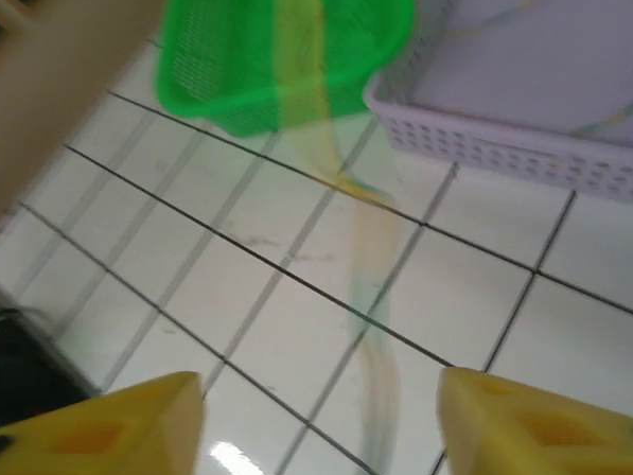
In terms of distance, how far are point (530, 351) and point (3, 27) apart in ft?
2.37

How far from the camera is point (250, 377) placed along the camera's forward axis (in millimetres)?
376

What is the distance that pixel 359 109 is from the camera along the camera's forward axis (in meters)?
0.44

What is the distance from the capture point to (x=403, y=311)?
0.36 metres

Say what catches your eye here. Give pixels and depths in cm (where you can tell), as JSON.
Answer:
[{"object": "blurred yellow-green cable", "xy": [370, 265]}, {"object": "green basket", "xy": [223, 53], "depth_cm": 53.3}]

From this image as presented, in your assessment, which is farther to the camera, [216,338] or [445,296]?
[216,338]

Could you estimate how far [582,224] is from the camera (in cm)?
34.0

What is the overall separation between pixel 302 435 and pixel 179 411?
29.3 cm

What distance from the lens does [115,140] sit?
563mm

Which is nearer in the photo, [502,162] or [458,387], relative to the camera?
[458,387]

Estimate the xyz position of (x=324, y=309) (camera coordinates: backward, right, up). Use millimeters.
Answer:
(-379, 8, -65)

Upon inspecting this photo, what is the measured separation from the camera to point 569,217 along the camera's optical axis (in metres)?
0.34

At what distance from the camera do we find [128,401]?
76 millimetres

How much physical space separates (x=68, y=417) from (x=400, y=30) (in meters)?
0.37

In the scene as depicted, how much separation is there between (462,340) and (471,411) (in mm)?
277

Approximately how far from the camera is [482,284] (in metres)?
0.35

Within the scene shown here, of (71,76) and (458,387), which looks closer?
(458,387)

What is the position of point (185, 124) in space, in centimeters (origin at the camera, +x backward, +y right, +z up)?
(-53.2, -16.8, 14.4)
